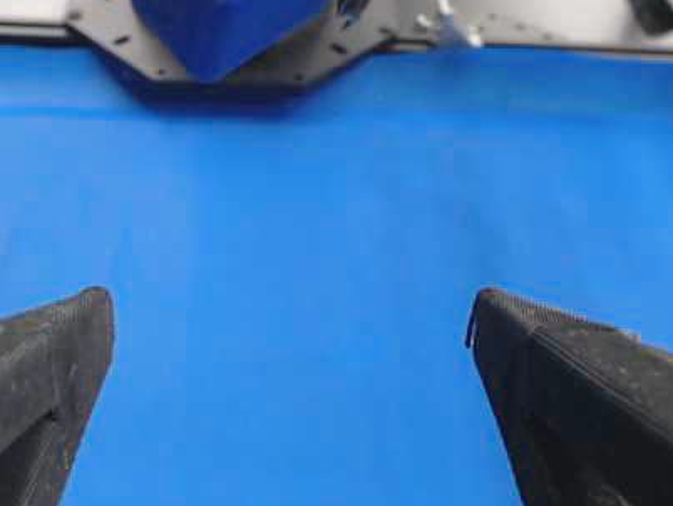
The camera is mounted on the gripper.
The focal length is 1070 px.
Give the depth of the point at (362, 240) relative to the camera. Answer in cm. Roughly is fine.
About 52 centimeters.
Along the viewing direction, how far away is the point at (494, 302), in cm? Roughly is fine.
Estimated at 16 centimeters.
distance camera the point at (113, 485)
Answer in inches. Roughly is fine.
The point at (113, 485) sits about 16 inches away.
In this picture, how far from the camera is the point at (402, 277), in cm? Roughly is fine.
It's roughly 50 centimeters from the lens.
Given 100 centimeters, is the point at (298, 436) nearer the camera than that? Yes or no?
Yes.
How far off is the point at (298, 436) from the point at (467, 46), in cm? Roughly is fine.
27 centimeters
